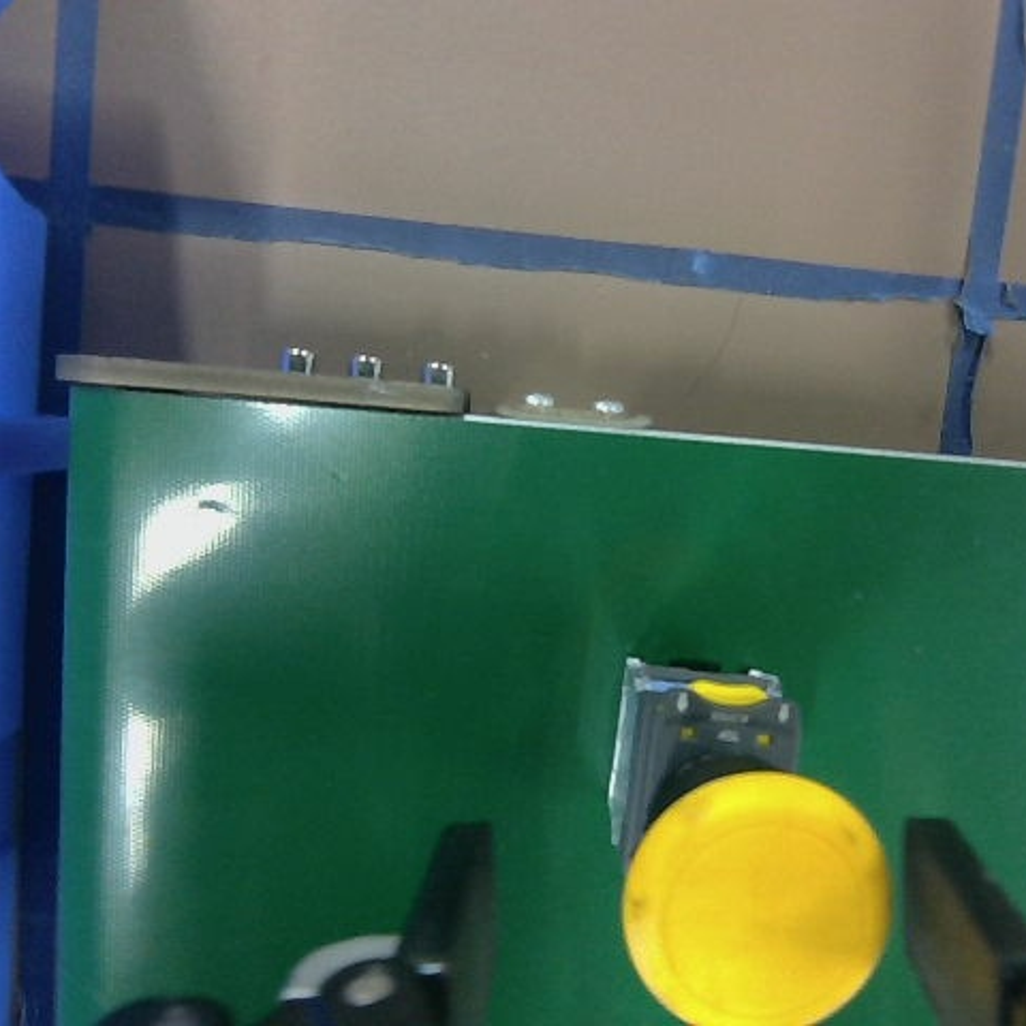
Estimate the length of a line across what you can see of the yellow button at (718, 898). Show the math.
Actual span ≈ 4.0 cm
Opposite edges: (623, 898), (890, 898)
Apparent span = 890 - 623 = 267 px
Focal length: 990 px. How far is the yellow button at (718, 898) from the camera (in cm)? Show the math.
Distance from the camera = focal length × actual span / apparent span = 990 × 4.0 / 267 = 14.8 cm
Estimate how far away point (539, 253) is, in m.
0.27
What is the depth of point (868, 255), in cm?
27.3
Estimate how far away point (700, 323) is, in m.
0.27
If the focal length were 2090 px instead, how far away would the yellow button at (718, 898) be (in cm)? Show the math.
Distance from the camera = focal length × actual span / apparent span = 2090 × 4.0 / 267 = 31.3 cm
